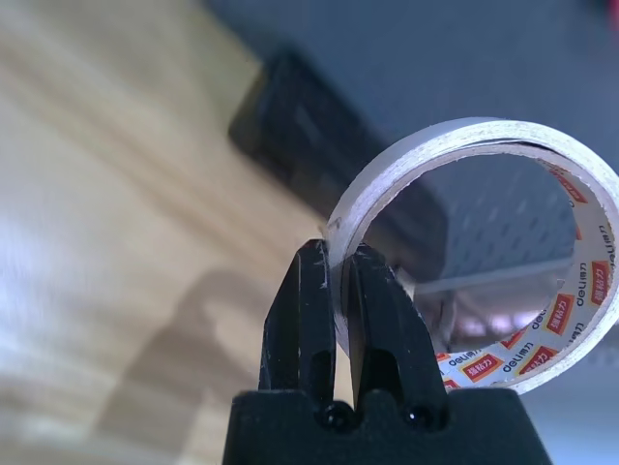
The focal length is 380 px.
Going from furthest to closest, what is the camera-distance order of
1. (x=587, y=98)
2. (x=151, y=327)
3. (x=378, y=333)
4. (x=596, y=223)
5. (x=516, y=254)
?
(x=516, y=254), (x=587, y=98), (x=151, y=327), (x=596, y=223), (x=378, y=333)

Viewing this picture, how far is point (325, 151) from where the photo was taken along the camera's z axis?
23.1 cm

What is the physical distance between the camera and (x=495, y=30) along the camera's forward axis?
206 millimetres

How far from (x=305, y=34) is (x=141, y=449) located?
229 millimetres

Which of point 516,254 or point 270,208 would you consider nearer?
point 270,208

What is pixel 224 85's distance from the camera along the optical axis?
23.3cm

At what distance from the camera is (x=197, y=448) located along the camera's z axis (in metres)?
0.163

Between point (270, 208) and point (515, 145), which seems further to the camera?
point (270, 208)

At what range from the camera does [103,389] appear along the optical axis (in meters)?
0.146

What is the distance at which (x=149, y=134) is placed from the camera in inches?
7.52

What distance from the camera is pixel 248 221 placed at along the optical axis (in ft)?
0.711

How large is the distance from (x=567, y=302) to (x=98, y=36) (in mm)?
239

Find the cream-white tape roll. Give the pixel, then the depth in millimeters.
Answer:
(406, 160), 106 millimeters

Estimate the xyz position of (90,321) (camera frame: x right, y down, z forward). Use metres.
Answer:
(-0.084, 0.035, 0.150)

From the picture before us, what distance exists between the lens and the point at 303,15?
223 millimetres

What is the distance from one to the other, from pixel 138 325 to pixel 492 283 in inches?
13.39

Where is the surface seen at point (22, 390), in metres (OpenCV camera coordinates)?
(-0.096, 0.055, 0.130)

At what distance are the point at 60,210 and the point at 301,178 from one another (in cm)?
11.9
